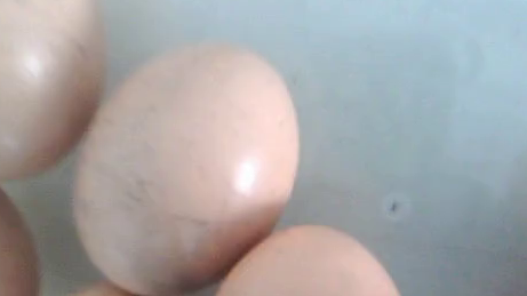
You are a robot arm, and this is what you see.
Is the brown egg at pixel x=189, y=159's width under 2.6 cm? no
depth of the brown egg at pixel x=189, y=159 10.2 cm
